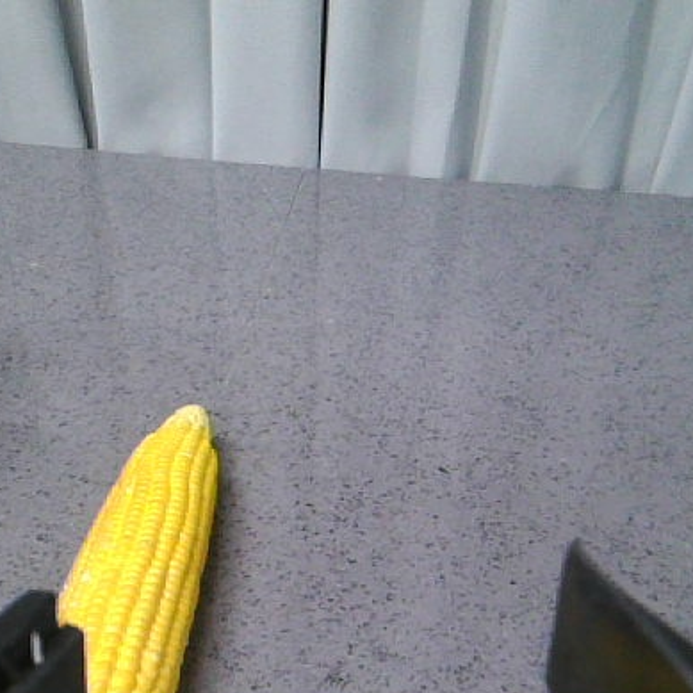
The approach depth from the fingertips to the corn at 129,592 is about 173 millimeters.
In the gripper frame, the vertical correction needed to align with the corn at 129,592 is 102 millimeters down.
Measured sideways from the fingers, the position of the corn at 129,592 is 64 millimeters left.
